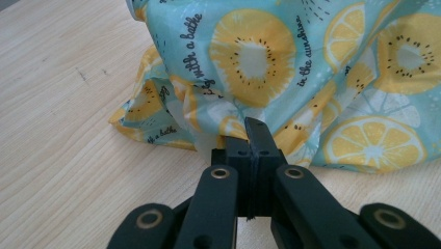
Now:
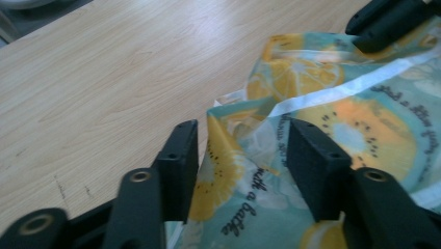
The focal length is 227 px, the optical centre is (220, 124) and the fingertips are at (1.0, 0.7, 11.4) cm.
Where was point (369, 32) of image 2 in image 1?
out of view
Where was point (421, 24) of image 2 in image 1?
out of view
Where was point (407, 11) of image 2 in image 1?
out of view
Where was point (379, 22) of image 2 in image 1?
out of view
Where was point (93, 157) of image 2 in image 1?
[108, 50]
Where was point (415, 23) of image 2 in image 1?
out of view
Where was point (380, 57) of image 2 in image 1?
out of view
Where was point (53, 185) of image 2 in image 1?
[75, 73]
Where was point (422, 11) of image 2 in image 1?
out of view
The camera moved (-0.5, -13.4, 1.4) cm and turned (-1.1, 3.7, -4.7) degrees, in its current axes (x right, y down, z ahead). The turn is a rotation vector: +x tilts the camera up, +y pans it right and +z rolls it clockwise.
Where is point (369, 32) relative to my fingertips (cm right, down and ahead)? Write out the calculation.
Same point in image 1: out of view, so can't triangulate
Depth by eye ≈ 15.5 cm
Right of the camera ≈ 10.3 cm
Down from the camera ≈ -6.4 cm
From the fingertips = (right, down, depth) − fingertips = (10.3, -6.4, 15.5) − (1.0, 0.7, 11.4) = (9.3, -7.1, 4.1) cm
Between the fingers? no
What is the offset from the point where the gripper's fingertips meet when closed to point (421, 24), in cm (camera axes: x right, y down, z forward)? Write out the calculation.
Same point in image 1: out of view, so can't triangulate
Depth by eye ≈ 14.3 cm
Right of the camera ≈ 12.8 cm
Down from the camera ≈ -6.4 cm
From the fingertips = (right, down, depth) − fingertips = (12.8, -6.4, 14.3) − (1.0, 0.7, 11.4) = (11.8, -7.1, 2.9) cm
Between the fingers? no
